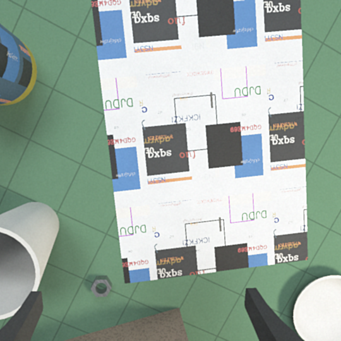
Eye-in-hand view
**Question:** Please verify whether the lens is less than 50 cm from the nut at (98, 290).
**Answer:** yes

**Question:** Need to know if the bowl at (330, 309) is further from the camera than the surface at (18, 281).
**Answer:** yes

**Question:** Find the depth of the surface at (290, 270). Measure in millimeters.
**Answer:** ~368 mm

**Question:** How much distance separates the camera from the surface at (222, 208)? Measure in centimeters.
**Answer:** ~34.7 cm

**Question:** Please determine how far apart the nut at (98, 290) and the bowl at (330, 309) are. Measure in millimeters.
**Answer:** ~269 mm

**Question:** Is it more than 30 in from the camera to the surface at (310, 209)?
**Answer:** no

